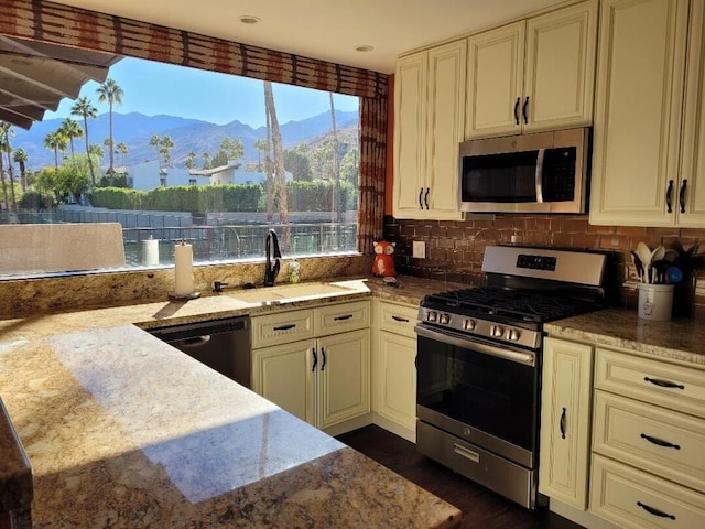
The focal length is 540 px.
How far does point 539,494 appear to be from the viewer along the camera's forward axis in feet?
8.18

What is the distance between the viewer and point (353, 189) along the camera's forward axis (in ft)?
13.4

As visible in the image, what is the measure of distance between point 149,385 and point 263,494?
710mm

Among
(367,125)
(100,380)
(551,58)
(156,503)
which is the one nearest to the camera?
(156,503)

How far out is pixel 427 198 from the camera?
11.0ft

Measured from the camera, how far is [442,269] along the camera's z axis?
369cm

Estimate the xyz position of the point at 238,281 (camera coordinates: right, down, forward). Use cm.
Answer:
(-73, 11, 343)

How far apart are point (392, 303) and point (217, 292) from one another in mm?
1052

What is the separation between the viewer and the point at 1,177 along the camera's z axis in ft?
8.76

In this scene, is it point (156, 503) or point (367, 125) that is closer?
point (156, 503)

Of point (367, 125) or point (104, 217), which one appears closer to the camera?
point (104, 217)

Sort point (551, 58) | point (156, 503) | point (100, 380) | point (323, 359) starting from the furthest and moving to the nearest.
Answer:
point (323, 359), point (551, 58), point (100, 380), point (156, 503)

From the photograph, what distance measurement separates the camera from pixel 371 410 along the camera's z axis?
3.45 m

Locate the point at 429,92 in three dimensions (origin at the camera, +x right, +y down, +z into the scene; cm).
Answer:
(47, -106, 329)

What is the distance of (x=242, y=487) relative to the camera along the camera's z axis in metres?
0.97

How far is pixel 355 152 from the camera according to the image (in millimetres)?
4043

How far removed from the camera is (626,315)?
2508 millimetres

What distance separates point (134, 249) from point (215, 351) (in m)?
0.85

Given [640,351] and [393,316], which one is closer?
[640,351]

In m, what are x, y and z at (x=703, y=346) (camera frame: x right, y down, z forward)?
(1.30, 0.31, 1.99)

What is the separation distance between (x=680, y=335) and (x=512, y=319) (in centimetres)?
66

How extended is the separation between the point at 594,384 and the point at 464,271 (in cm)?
140

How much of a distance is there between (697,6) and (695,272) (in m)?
1.13
